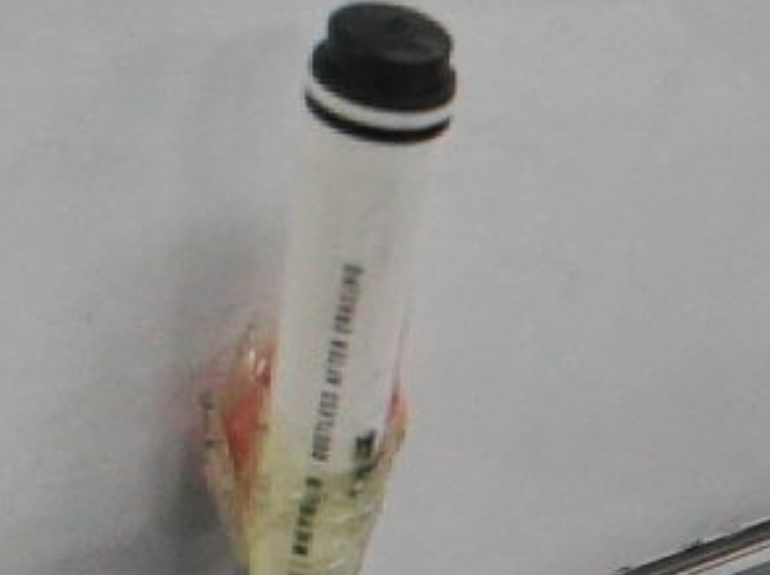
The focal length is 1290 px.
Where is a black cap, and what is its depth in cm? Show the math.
Pixel: (382, 56)
Edges: (321, 43), (449, 68)
Apparent size = √((449 - 321)² + (68 - 43)²) = 130 px
True size ≈ 1.3 cm
Distance from the camera = focal length × true size / apparent size = 1290 × 1.3 / 130 = 12.9 cm
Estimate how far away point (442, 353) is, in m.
0.20
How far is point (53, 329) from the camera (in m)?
0.16
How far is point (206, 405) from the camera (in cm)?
17.9
